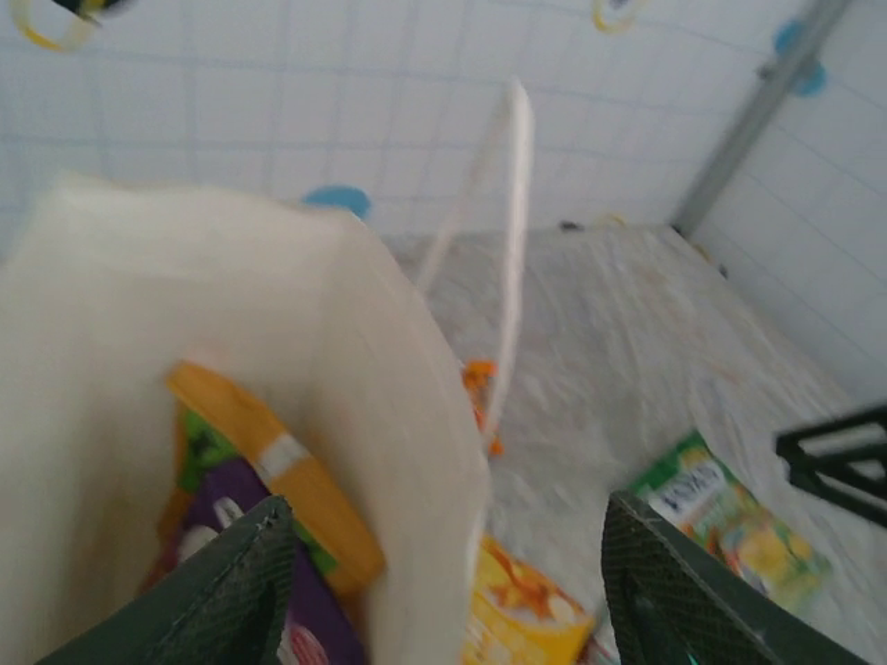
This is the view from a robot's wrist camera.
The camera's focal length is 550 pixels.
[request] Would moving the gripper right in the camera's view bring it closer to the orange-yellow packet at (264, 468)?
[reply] no
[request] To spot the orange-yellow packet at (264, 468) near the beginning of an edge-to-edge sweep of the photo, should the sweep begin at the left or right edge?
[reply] left
